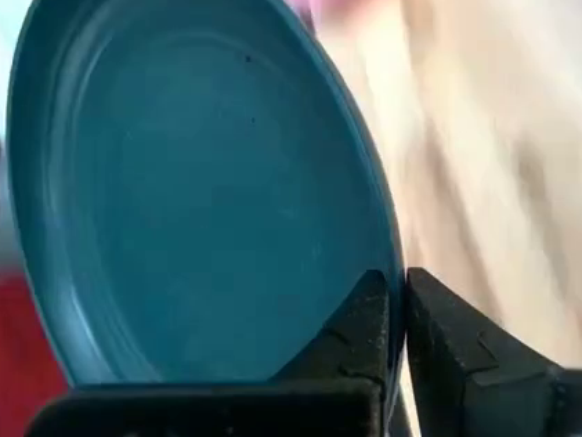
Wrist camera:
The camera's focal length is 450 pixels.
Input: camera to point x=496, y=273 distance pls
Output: Looks like 25.5 cm.
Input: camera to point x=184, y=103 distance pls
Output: Looks like 16.6 cm.
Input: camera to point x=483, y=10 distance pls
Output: Looks like 29.7 cm.
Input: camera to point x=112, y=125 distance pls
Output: Looks like 19.3 cm.
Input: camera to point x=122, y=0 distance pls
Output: Looks like 16.6 cm.
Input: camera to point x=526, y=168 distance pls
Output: Looks like 24.9 cm.
